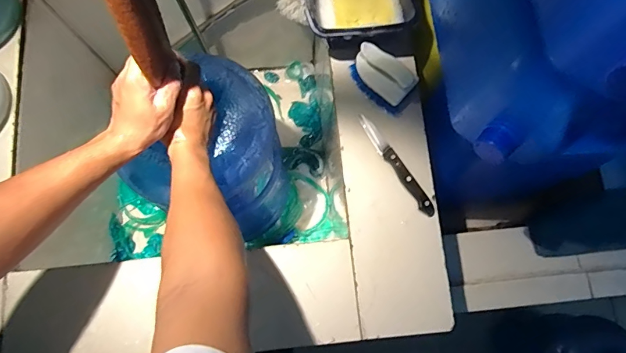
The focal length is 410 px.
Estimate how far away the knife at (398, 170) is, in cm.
60.6
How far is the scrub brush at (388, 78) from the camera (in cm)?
60.8
